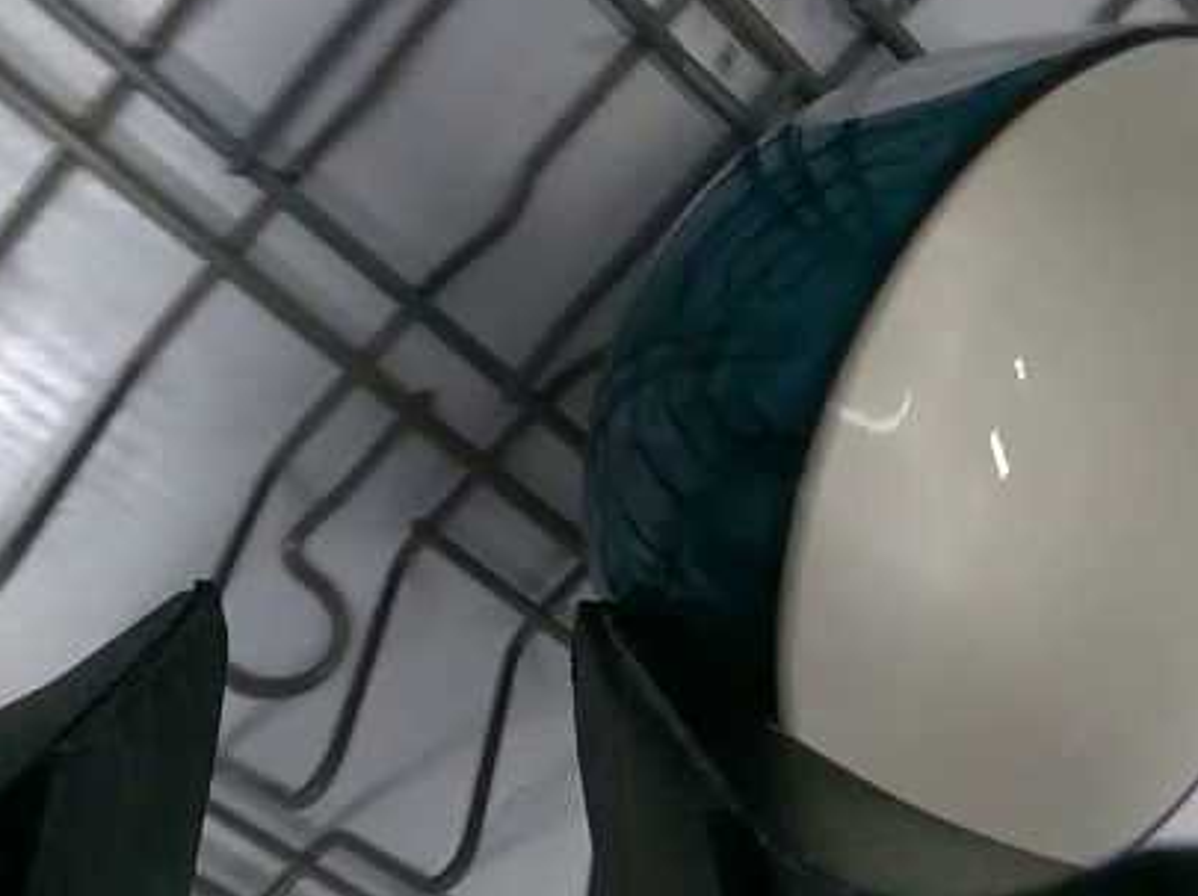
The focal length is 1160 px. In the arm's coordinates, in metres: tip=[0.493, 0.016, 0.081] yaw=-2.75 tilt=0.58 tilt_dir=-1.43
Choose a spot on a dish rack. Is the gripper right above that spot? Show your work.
Dish rack: pixel (69, 190)
Where the gripper would land: (358, 473)
Error right in the picture ≈ -0.046 m
Error up in the picture ≈ 0.049 m
Picture right, in the arm's axes = (cos(yaw), sin(yaw)) = (cos(-2.75), sin(-2.75)) = (-0.924, -0.382)
Picture up, in the arm's axes = (-sin(yaw), cos(yaw)) = (0.382, -0.924)
Move = error right × picture right + error up × picture up = -0.046 × (-0.924, -0.382) + 0.049 × (0.382, -0.924) = (0.061, -0.028) m
Target = tip + move = (0.493, 0.016) + (0.061, -0.028) = (0.554, -0.012) m
Distance to move = √(0.061² + (-0.028)²) = 0.067 m
Lined up (within 0.02 m)? 0.067 ≥ 0.02, so no
